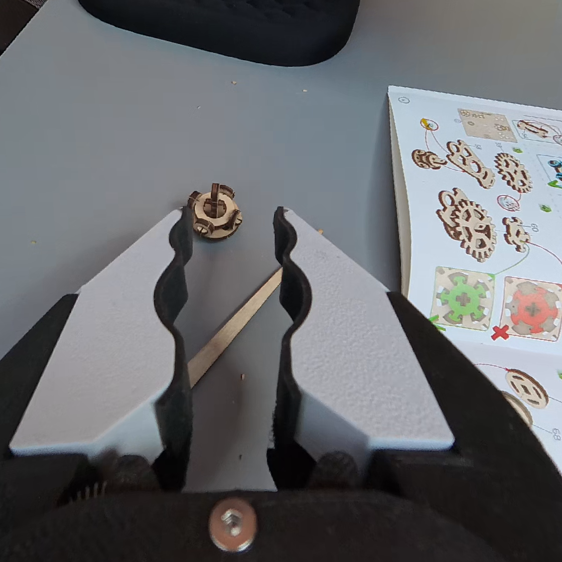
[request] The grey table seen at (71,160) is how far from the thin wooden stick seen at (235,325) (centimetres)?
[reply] roughly 12.0 cm
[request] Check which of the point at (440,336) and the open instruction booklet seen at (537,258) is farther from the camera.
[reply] the open instruction booklet seen at (537,258)
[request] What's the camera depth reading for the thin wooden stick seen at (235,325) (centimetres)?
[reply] roughly 16.8 cm
